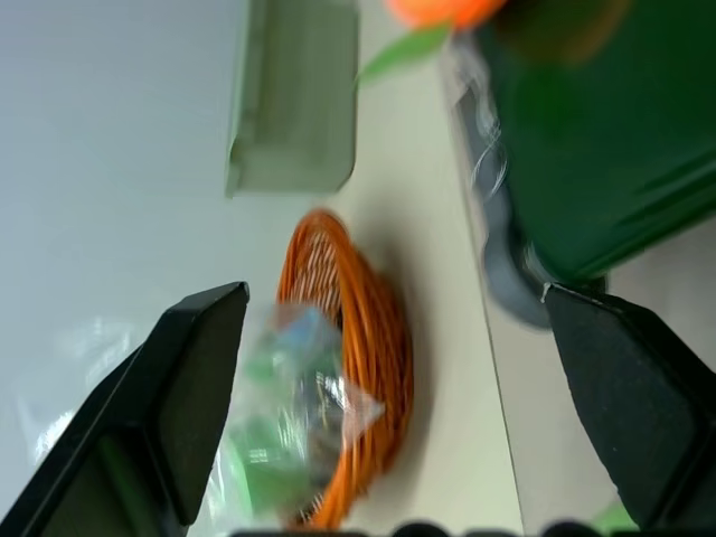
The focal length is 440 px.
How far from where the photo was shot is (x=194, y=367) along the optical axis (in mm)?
70

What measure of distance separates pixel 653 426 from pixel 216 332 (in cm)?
7.4

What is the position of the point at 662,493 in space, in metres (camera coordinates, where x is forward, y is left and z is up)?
(0.067, -0.047, -0.034)

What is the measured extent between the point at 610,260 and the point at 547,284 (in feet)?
0.051

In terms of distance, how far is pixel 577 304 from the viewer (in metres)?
0.089

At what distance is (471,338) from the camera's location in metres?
0.251

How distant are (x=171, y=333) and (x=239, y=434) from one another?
276mm

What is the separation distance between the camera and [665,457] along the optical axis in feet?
0.215

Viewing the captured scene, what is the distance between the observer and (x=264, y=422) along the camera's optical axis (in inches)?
12.51

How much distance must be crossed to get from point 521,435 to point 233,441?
207mm

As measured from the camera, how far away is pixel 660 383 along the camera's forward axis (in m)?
0.065

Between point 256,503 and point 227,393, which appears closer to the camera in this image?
point 227,393

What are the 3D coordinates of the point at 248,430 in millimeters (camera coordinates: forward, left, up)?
(319, 79, -116)

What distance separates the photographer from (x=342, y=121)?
505mm

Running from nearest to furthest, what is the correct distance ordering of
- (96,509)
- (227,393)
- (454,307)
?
(96,509) → (227,393) → (454,307)

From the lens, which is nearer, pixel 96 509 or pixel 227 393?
pixel 96 509

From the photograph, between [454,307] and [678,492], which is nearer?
[678,492]

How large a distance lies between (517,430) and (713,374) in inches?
6.13

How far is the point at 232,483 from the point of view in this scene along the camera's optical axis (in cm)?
31.7

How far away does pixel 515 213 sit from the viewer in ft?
0.440

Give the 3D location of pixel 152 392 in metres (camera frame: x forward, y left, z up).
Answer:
(0.061, 0.029, -0.017)

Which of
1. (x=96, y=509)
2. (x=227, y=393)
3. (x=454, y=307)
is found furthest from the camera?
(x=454, y=307)
